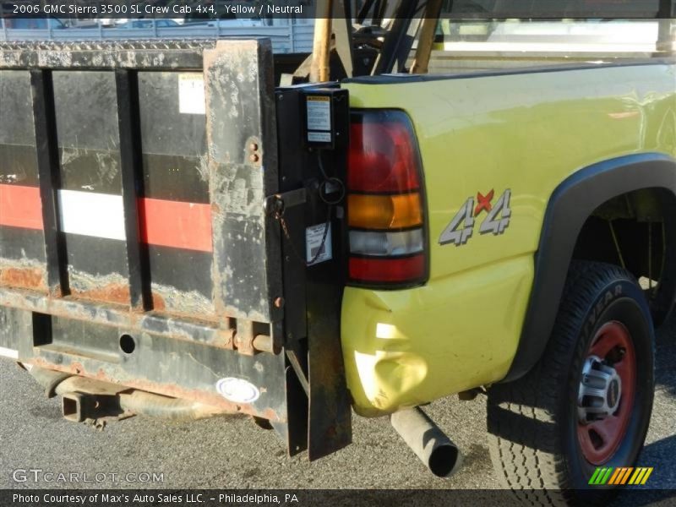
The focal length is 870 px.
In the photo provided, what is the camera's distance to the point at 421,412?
2936 millimetres

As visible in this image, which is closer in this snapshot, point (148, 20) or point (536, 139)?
point (536, 139)

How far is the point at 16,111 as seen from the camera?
2832 millimetres

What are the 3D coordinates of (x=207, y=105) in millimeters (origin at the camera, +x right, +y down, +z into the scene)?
(-360, -408, 2408)

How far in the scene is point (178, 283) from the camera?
262 cm

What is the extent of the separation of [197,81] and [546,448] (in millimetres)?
1724

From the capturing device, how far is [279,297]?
241 cm

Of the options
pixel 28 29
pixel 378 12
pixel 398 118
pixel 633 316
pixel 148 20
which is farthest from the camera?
pixel 28 29

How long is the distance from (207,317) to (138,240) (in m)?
0.33

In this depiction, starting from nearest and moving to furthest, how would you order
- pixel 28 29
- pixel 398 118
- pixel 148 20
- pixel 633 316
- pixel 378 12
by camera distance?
pixel 398 118 → pixel 633 316 → pixel 378 12 → pixel 148 20 → pixel 28 29

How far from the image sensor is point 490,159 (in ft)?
8.86

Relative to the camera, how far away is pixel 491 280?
278cm

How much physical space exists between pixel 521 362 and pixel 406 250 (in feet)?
2.30

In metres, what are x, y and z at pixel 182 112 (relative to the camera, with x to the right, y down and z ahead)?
(-0.45, -0.40, 2.51)

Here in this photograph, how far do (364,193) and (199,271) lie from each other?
539 millimetres

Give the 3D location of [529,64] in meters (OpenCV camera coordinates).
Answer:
(0.98, -0.97, 4.49)

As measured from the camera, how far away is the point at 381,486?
11.7 ft

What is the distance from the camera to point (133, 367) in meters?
2.75

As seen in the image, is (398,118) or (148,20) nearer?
(398,118)

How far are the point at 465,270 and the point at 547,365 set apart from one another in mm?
587

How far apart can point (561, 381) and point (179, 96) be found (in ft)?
5.25

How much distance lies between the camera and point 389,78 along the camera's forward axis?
2594mm

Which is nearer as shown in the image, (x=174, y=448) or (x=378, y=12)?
(x=174, y=448)
